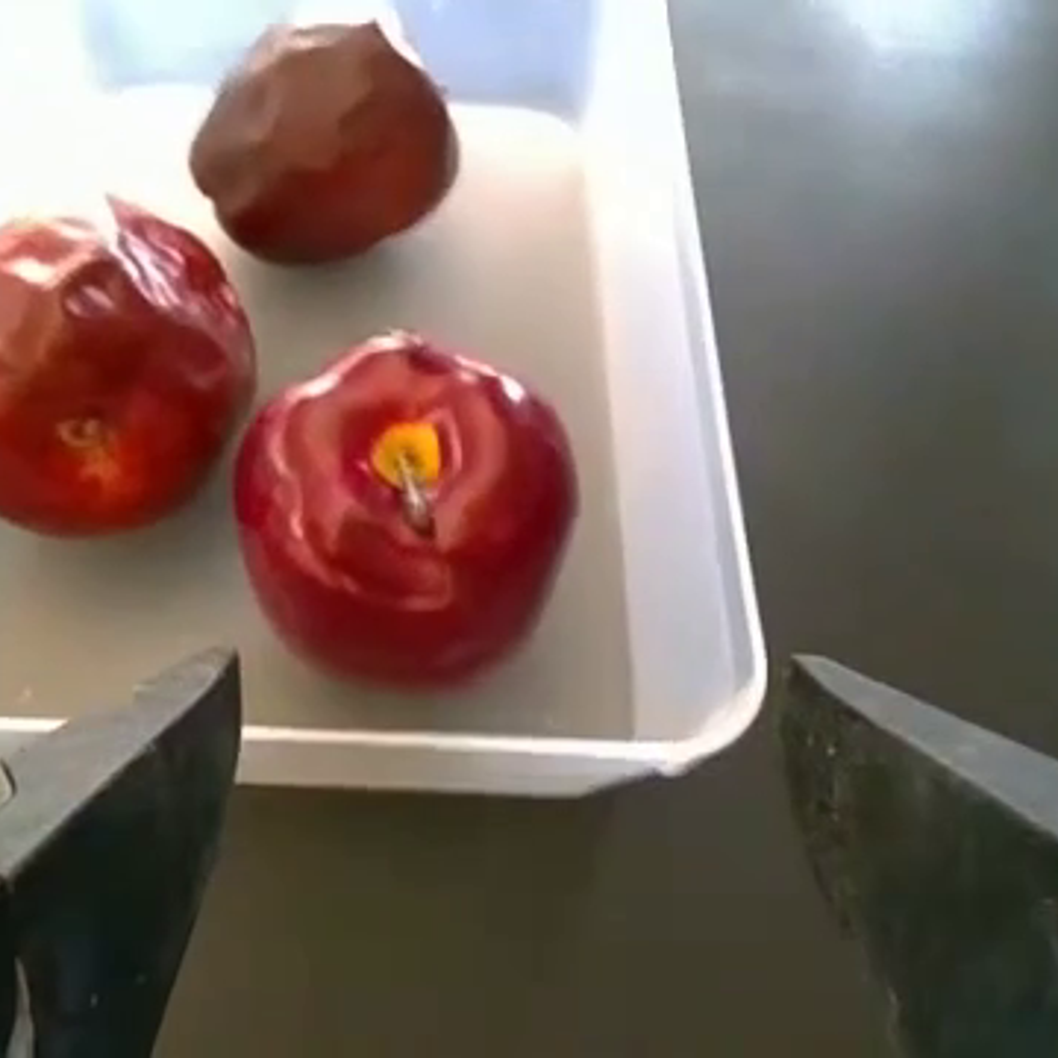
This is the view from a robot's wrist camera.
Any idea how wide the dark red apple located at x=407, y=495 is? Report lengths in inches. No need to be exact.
Looks like 3 in.
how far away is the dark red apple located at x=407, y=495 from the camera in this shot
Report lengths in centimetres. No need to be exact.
The depth is 18 cm.
